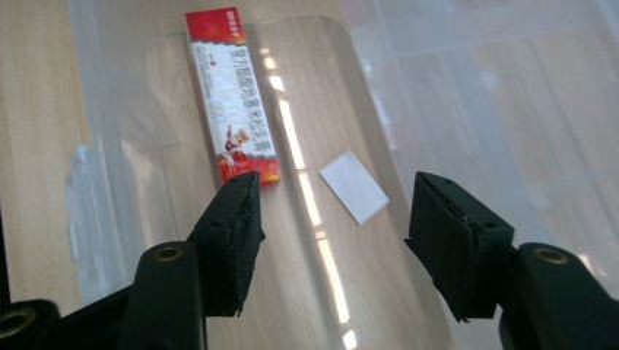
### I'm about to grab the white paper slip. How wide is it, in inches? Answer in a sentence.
It's about 1.2 in across.

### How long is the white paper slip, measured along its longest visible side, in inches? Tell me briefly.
About 2.0 in.

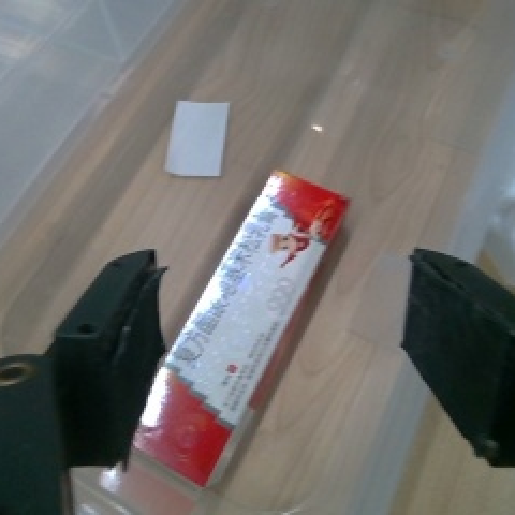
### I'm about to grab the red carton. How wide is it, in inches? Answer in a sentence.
It's about 1.6 in across.

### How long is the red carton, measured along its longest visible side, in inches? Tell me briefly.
About 5.4 in.

